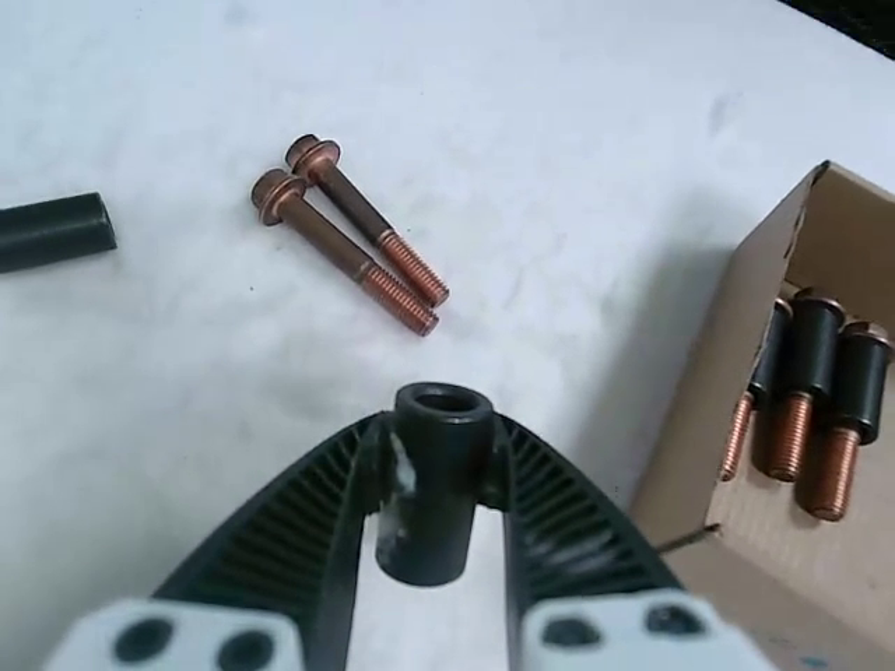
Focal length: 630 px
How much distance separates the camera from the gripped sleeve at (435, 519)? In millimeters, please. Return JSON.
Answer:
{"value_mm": 122}
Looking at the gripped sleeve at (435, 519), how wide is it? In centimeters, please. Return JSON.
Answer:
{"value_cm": 1.9}
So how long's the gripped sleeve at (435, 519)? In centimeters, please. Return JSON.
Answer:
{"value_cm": 4.1}
